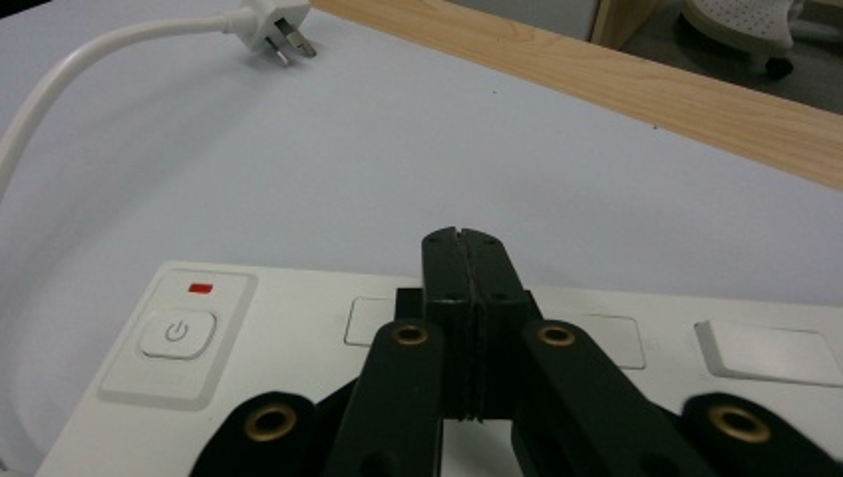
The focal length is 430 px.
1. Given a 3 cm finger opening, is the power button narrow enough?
yes
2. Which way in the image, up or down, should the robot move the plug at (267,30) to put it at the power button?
down
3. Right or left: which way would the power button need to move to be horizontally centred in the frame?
right
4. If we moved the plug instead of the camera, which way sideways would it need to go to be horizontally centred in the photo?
right
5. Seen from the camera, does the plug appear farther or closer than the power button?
farther
